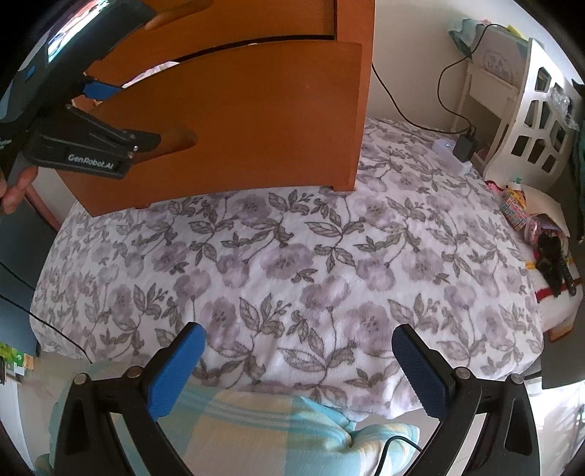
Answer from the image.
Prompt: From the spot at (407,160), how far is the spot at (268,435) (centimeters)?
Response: 55.0cm

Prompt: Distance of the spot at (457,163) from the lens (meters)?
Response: 0.419m

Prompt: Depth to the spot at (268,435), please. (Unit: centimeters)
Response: 12.8cm

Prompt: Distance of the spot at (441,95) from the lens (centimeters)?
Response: 46.5cm

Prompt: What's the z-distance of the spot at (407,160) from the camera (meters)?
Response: 0.444m

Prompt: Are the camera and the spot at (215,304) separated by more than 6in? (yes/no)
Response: yes

